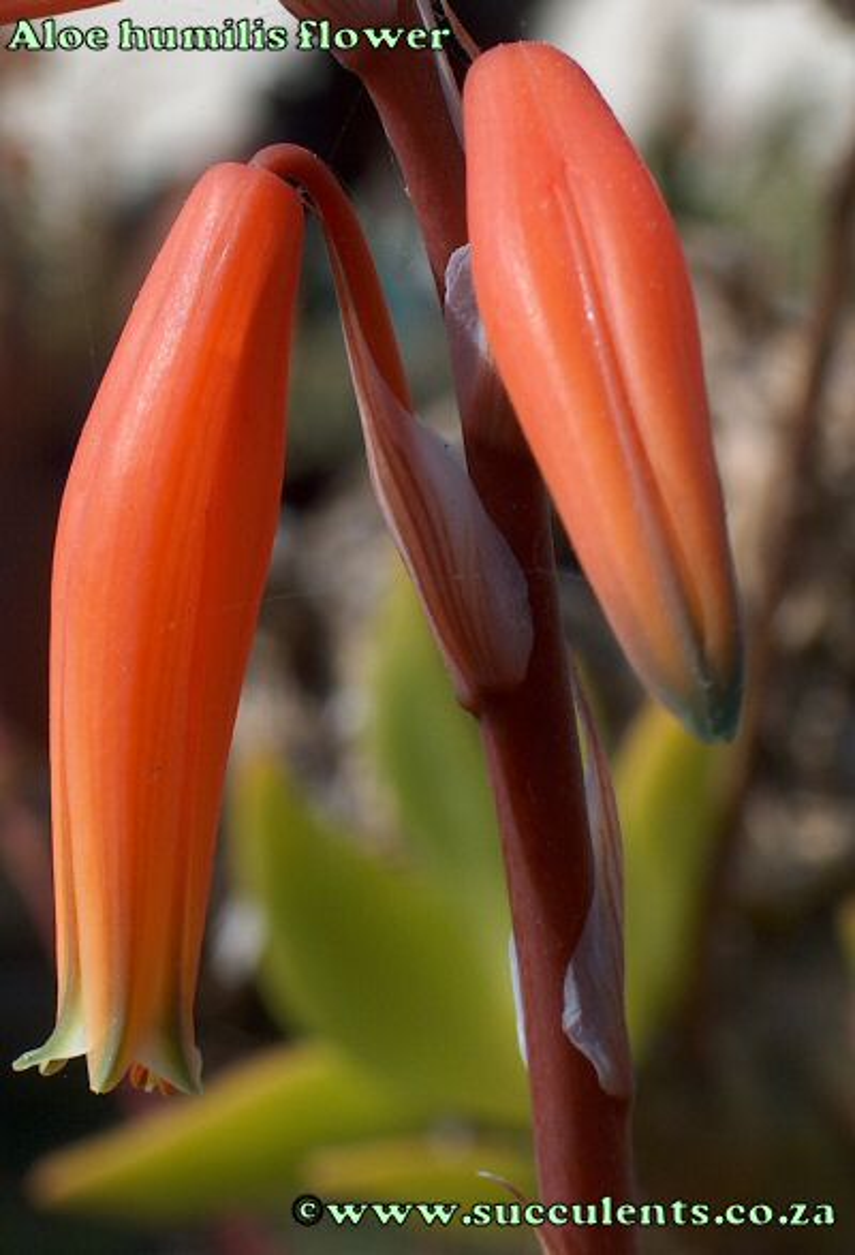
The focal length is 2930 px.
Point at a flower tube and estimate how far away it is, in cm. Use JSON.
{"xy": [165, 621], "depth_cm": 11.6}
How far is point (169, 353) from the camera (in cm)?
11.6
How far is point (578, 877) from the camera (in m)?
0.123
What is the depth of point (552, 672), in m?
0.120
